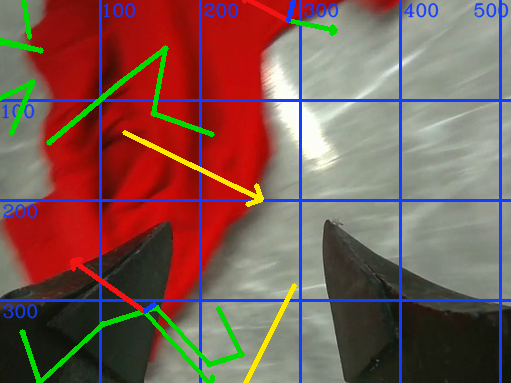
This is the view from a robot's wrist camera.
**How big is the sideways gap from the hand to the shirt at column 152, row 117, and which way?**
8.5 cm to the left

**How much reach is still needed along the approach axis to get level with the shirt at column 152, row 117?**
Around 15.4 cm

